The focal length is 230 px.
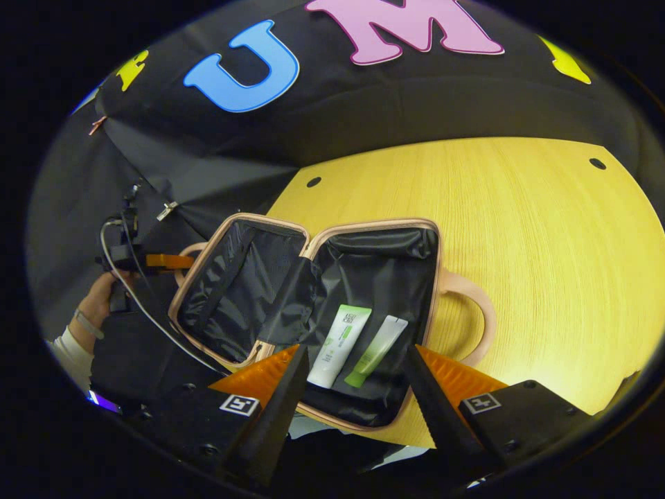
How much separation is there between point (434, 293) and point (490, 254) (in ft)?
0.513

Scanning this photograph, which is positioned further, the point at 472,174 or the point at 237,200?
the point at 237,200

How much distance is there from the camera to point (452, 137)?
0.479 meters

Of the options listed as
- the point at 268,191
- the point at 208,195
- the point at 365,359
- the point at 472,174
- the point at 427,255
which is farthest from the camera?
the point at 268,191

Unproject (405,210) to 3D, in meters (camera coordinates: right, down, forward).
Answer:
(0.147, -0.091, 0.427)

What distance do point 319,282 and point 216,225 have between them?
0.539 metres

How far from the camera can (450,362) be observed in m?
0.098

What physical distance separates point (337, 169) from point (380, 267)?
0.456 m

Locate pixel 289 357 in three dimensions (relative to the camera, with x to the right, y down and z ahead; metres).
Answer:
(-0.028, 0.075, 0.120)

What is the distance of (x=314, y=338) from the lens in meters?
0.333

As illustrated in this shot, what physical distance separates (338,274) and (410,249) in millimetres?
137

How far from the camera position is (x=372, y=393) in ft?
0.748

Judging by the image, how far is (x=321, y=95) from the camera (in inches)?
16.70

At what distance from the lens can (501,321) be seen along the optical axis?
0.219 m

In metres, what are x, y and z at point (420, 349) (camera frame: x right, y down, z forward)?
(0.056, 0.074, 0.122)

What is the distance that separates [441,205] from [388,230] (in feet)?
0.505

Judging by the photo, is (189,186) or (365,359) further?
(189,186)

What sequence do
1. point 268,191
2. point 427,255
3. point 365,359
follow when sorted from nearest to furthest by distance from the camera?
point 365,359, point 427,255, point 268,191

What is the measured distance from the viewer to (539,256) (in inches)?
9.14

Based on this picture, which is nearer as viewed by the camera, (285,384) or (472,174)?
(285,384)

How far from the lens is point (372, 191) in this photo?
0.513 metres

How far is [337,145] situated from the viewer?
602 millimetres

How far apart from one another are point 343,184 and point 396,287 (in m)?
0.388
